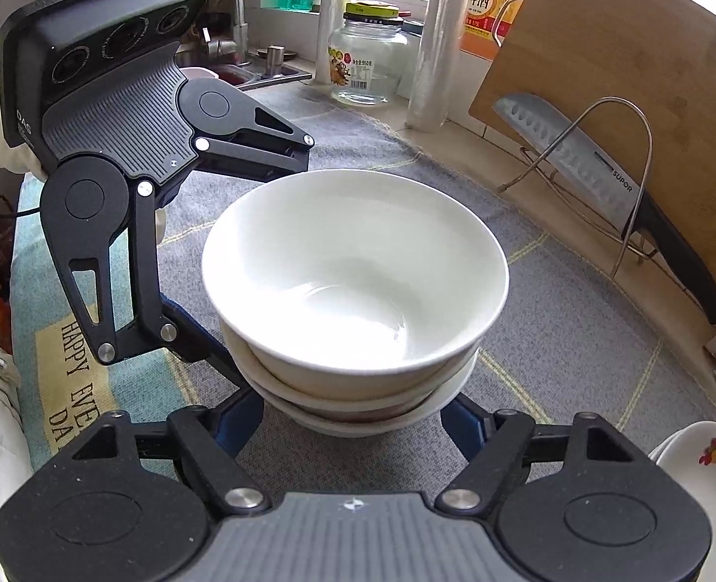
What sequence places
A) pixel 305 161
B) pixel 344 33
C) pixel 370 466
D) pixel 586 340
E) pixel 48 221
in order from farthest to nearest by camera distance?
pixel 344 33 > pixel 586 340 > pixel 305 161 > pixel 370 466 > pixel 48 221

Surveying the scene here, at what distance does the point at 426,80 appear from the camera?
383 mm

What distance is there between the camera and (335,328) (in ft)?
0.47

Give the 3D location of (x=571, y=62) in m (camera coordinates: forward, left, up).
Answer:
(0.253, -0.201, 0.217)

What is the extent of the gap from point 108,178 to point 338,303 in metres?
0.11

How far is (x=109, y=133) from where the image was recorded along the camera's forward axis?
123 mm

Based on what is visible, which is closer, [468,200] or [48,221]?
[48,221]

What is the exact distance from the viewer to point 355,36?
39.8 centimetres

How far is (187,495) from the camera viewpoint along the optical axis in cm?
5.1

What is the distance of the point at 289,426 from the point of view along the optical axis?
169 mm

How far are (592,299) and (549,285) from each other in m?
0.04

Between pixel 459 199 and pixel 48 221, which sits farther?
pixel 459 199

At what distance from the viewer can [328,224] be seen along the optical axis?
0.15 m

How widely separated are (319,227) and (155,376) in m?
0.12

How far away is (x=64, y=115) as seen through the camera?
107 mm

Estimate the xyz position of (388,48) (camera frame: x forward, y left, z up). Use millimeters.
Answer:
(405, -41, 319)

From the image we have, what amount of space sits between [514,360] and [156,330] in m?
0.20

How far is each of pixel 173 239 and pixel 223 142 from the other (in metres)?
0.12

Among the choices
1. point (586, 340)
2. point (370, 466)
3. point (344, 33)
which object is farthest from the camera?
point (344, 33)

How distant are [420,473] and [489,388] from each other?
66mm

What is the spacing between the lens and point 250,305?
0.13 meters

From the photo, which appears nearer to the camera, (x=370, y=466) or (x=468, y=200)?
(x=370, y=466)

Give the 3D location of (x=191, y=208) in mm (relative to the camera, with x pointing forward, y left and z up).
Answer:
(275, 136, 68)
